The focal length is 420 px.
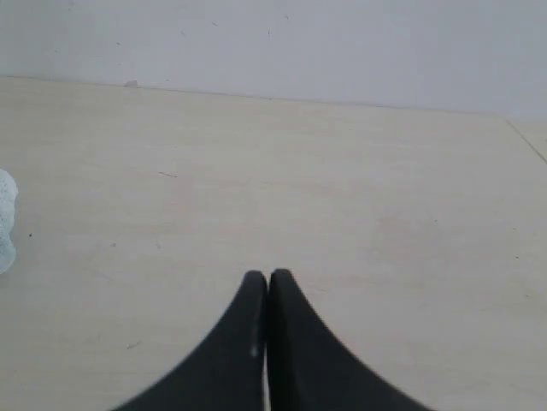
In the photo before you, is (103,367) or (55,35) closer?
(103,367)

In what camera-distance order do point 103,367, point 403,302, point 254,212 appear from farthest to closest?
point 254,212, point 403,302, point 103,367

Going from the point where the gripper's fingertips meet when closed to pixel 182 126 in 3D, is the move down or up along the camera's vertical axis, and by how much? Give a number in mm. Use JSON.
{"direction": "up", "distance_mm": 115}

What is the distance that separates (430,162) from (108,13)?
0.480 meters

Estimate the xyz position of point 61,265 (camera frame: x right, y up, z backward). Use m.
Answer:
(-0.172, -0.065, -0.349)

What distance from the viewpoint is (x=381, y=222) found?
1.409 feet

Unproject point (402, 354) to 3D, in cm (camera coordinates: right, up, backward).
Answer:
(9.3, -12.0, -30.3)

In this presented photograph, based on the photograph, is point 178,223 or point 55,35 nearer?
point 178,223

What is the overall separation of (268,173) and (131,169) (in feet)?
0.508

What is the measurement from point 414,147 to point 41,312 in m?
0.465

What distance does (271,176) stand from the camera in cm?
48.3

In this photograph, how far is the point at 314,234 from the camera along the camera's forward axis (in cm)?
40.6

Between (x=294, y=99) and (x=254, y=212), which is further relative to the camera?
(x=294, y=99)

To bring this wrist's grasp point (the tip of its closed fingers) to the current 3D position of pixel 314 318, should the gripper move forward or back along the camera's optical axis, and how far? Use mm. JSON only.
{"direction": "back", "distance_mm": 30}

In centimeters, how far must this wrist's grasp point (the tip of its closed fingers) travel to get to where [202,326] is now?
20.7

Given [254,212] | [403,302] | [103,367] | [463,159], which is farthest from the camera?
[463,159]

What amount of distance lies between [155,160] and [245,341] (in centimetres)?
43.8

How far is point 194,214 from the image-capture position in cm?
41.6

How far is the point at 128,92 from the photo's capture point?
65.0 cm

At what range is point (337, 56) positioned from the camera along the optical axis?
0.618 metres

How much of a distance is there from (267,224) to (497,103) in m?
0.460

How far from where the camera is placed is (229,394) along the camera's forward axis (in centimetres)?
6.4

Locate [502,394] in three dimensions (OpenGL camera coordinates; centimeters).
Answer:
(15.5, -14.0, -28.5)

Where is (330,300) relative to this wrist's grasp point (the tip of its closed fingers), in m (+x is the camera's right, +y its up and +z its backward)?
(0.045, -0.058, -0.219)

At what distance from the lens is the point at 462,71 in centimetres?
62.7

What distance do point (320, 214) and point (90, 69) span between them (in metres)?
0.441

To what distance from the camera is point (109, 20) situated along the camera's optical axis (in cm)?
59.9
